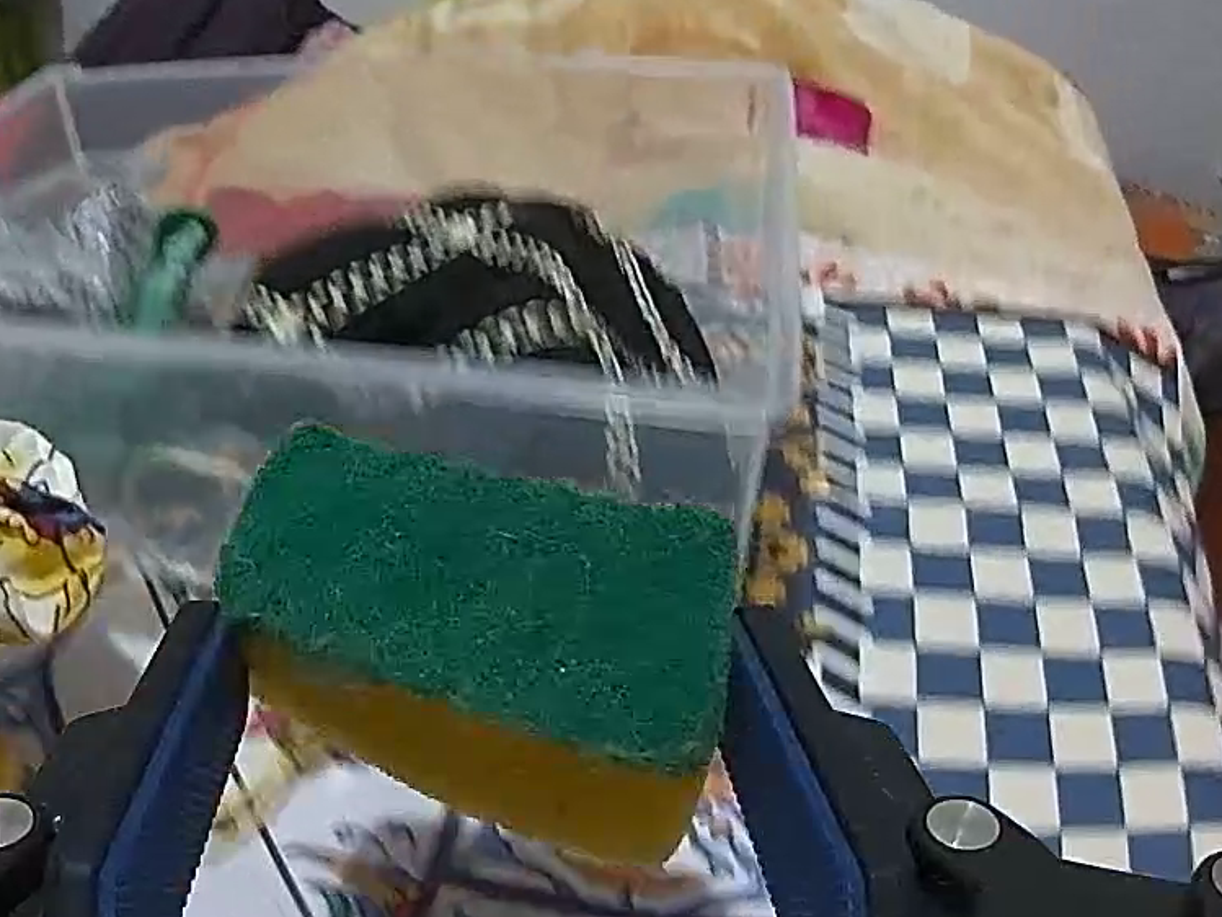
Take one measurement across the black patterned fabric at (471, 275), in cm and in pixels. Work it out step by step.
True size ≈ 10.0 cm
Opposite edges: (276, 256), (682, 297)
Size in the image = √((682 - 276)² + (297 - 256)²) = 408 px
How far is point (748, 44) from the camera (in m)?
0.755
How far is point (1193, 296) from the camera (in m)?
1.145
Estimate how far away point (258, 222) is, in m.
0.345
